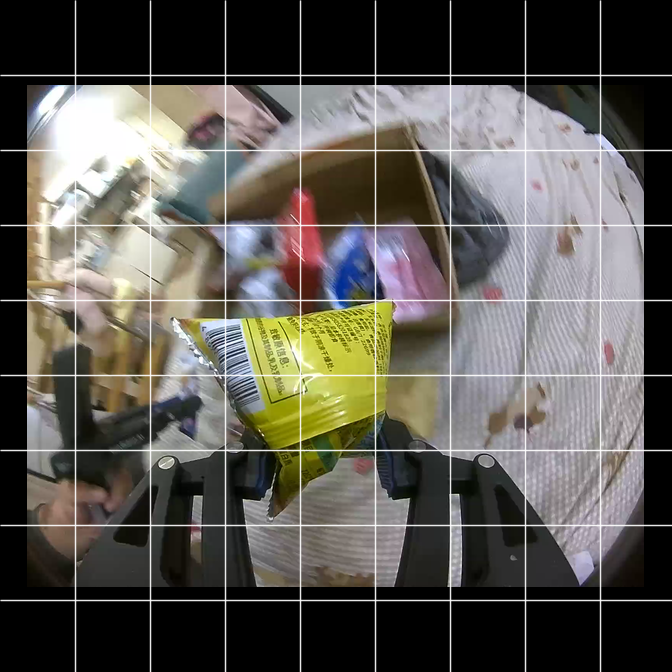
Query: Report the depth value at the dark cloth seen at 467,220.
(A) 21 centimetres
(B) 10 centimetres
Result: A
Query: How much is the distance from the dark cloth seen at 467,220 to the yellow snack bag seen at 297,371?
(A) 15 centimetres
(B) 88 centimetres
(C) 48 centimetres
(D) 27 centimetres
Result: D
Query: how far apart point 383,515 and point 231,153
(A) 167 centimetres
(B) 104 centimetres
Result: B
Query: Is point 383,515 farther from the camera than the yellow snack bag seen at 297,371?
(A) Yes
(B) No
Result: A
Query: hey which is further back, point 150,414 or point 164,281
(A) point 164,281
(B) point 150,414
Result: A
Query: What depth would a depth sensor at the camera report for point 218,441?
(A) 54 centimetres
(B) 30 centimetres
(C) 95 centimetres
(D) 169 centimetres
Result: B
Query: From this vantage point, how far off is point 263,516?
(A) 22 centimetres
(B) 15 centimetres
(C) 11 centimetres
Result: A
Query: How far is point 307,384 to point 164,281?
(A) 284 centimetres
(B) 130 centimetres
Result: A
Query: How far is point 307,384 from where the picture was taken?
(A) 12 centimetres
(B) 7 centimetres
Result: B
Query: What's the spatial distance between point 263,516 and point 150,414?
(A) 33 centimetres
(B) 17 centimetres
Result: B
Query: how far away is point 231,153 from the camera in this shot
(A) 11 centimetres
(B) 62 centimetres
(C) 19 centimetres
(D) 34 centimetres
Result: B
